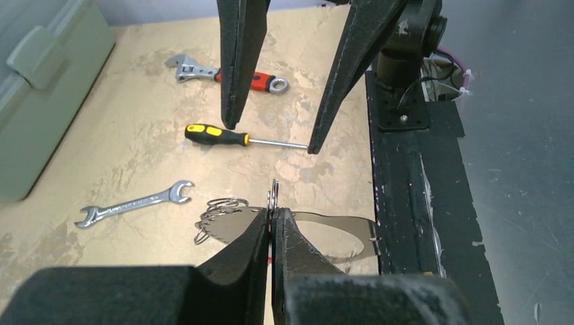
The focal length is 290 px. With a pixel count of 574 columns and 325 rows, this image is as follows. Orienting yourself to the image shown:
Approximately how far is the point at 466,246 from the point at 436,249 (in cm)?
3.2

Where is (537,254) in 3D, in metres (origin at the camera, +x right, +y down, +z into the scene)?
(0.259, 0.094, 0.303)

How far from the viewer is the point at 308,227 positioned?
0.361 m

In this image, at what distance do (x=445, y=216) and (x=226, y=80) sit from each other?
1.043ft

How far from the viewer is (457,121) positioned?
0.402 metres

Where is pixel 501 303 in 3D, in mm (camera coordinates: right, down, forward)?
(208, 137, 285)

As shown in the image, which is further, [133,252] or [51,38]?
[51,38]

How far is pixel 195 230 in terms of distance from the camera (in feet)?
1.245

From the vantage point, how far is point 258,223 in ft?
0.396

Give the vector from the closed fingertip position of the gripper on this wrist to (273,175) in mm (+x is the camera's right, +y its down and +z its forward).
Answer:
(-17, -10, 259)

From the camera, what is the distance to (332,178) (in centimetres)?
39.2

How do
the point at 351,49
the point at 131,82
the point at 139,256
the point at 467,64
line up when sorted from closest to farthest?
the point at 351,49, the point at 139,256, the point at 467,64, the point at 131,82

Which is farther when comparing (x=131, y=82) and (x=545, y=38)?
(x=131, y=82)

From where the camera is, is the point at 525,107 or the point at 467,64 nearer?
the point at 525,107

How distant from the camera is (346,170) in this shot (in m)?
0.395

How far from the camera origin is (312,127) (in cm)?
44.1

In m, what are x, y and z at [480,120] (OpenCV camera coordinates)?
(0.261, -0.062, 0.398)

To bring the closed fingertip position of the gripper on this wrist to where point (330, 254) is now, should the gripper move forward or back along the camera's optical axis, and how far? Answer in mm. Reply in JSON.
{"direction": "forward", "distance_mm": 191}

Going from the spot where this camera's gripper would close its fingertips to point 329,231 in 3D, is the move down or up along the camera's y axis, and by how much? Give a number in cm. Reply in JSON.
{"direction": "down", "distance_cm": 5.6}

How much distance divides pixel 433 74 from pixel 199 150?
38.1 centimetres

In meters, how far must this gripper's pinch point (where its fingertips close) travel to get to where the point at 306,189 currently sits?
0.242

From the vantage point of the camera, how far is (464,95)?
0.423m

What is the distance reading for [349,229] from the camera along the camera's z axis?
1.155 ft

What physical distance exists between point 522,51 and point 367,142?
0.976 feet

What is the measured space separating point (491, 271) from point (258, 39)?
0.328 meters

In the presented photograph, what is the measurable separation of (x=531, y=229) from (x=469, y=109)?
0.582 ft

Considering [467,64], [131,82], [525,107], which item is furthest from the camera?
[131,82]
